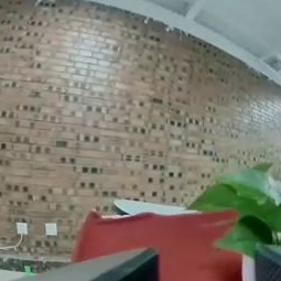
Measured in 3D, the distance from the spot at pixel (137, 86) to the spot at pixel (246, 90) is 1.75 m.
Measured in 3D, the distance from the spot at pixel (121, 185) to the spot at pixel (141, 67) is 1.32 m.
Measured in 3D, the distance from the spot at pixel (231, 53) to the spot at pixel (276, 122) is 1.53 m.
Comparing the spot at pixel (141, 67) and the spot at pixel (246, 90), the smaller distance from the camera belongs to the spot at pixel (141, 67).
The spot at pixel (178, 76) has a depth from the camera of 2.05 m.
Given the spot at pixel (231, 53) and the spot at pixel (121, 185), the farther one from the lens is the spot at pixel (231, 53).
Comparing the spot at pixel (137, 86) and the spot at pixel (276, 122), the more distant object is the spot at pixel (276, 122).
